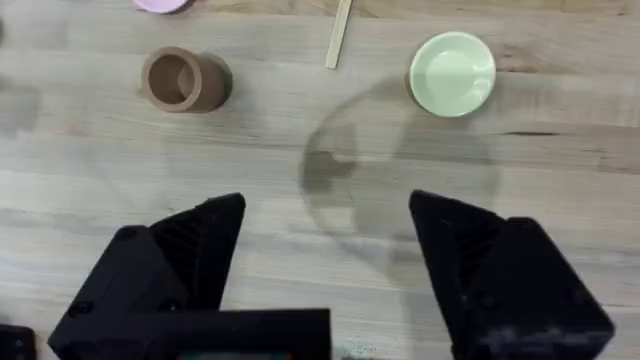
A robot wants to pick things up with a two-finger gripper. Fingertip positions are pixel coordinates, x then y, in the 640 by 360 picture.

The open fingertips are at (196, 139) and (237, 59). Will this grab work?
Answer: No

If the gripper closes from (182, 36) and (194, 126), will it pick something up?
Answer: Yes

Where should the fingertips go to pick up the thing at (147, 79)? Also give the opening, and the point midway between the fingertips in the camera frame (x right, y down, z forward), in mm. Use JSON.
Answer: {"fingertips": [[184, 122], [193, 41]], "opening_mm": 79, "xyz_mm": [-132, -90, 357]}

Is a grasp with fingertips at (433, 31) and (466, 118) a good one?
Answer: Yes

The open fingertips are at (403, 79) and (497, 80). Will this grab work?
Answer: Yes

